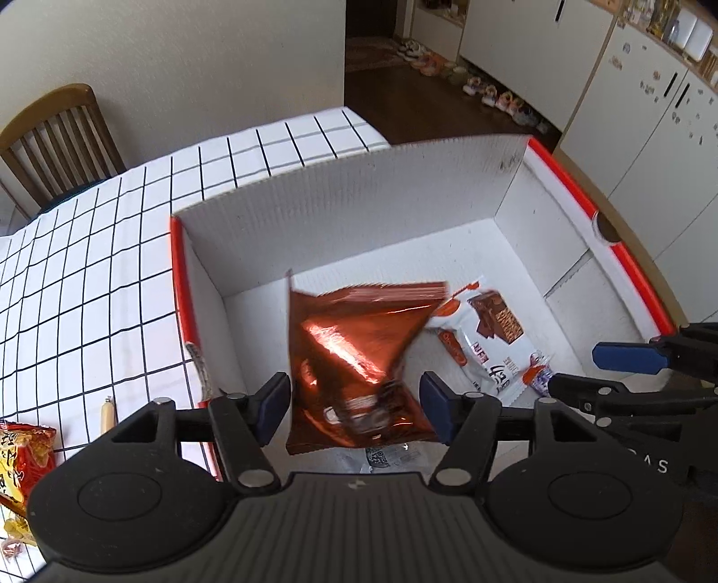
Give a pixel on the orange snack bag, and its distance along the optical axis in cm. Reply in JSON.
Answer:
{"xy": [359, 354], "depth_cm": 13.0}

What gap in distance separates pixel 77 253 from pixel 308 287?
282 millimetres

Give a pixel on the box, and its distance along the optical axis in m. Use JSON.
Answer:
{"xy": [359, 197], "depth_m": 0.228}

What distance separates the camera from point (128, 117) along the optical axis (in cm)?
74.6

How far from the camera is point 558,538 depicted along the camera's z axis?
0.04 m

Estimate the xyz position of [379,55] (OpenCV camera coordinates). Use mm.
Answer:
(182, -1804, 2012)

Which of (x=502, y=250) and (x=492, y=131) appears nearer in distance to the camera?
(x=502, y=250)

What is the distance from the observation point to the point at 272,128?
374mm

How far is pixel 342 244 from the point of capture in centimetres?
26.7

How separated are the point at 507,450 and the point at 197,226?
0.867ft

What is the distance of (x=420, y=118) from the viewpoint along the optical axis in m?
1.64

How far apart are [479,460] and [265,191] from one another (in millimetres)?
182

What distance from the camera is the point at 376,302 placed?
13.8 centimetres

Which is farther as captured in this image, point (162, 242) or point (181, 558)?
point (162, 242)

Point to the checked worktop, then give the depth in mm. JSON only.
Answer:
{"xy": [90, 268], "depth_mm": 275}

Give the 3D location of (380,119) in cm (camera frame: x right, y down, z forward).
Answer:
(13.8, -96.2, 161.2)

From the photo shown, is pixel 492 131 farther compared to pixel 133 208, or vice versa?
pixel 492 131

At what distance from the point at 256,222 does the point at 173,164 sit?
0.769ft

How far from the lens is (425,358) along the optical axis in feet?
0.81

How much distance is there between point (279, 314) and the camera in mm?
261
